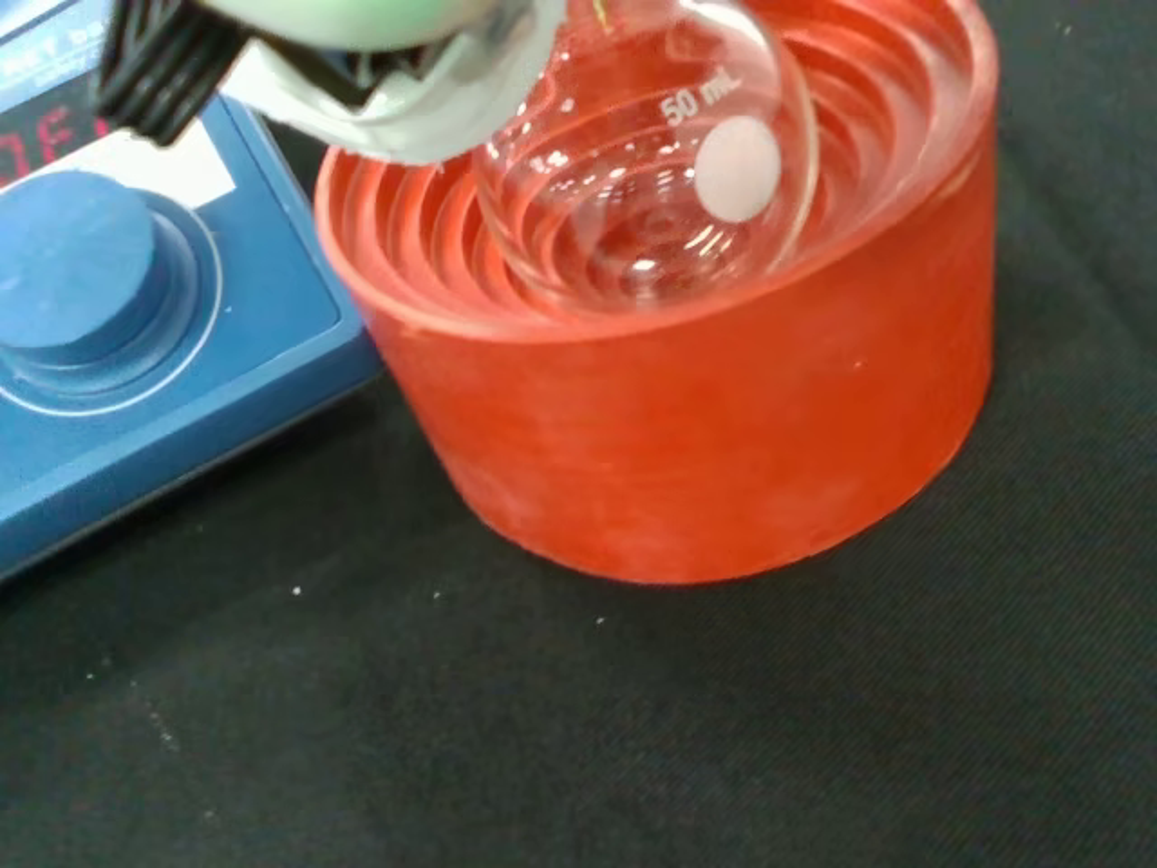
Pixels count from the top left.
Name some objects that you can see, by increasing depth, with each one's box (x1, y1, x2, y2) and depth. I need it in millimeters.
- red flask stand: [316, 0, 998, 584], 135 mm
- clear glass flask: [474, 0, 819, 309], 147 mm

